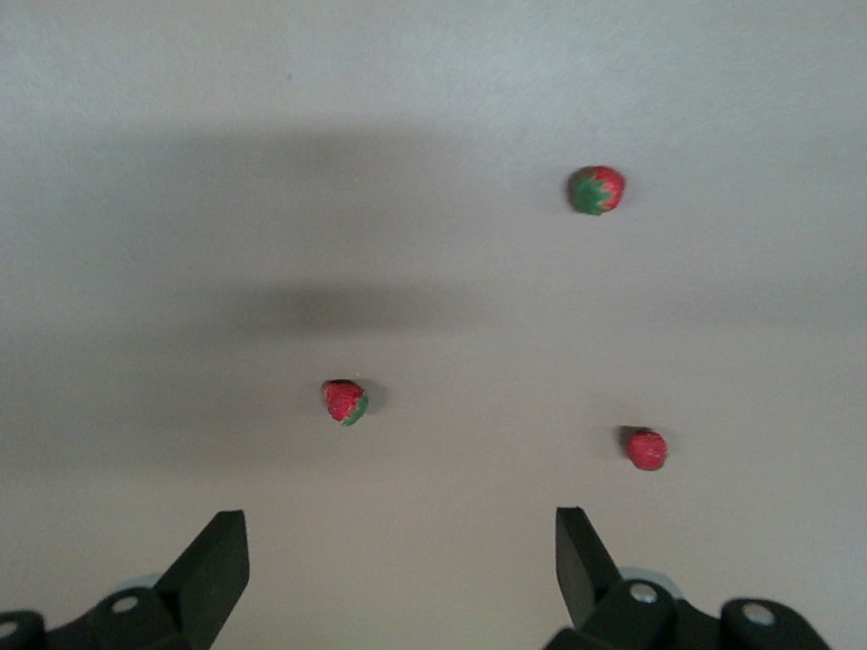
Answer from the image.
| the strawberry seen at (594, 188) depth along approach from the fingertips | 187 mm |
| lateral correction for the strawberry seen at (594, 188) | right |
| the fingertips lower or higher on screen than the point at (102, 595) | higher |
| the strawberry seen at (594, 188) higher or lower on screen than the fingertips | higher |
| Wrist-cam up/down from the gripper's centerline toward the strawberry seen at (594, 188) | up |
